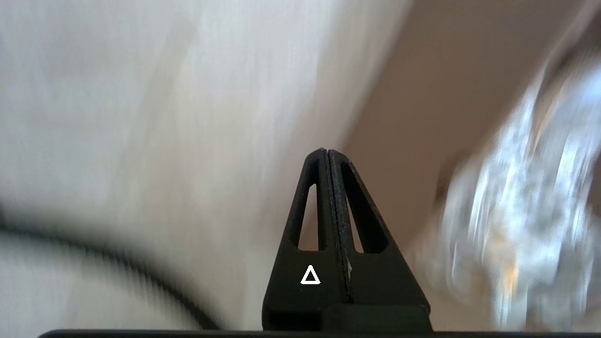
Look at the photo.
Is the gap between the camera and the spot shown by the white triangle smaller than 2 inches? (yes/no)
No.
